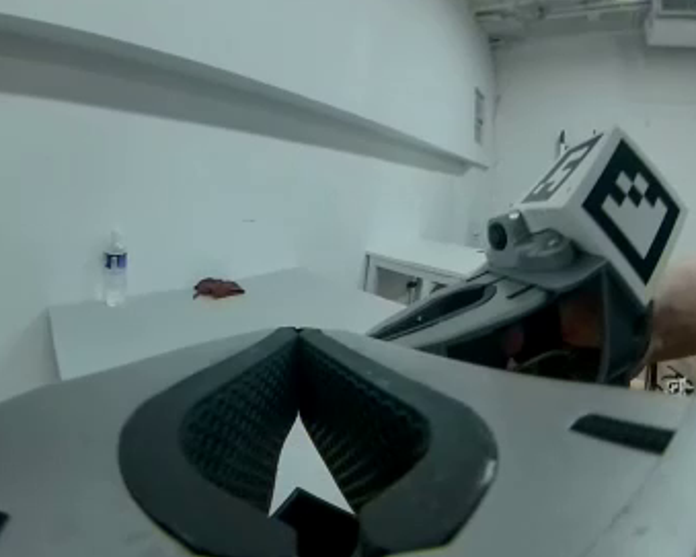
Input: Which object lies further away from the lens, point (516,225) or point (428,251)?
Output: point (428,251)
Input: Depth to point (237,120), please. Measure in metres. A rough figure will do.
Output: 0.89
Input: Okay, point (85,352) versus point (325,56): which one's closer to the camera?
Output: point (85,352)
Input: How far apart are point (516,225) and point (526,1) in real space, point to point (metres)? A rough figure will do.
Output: 3.78
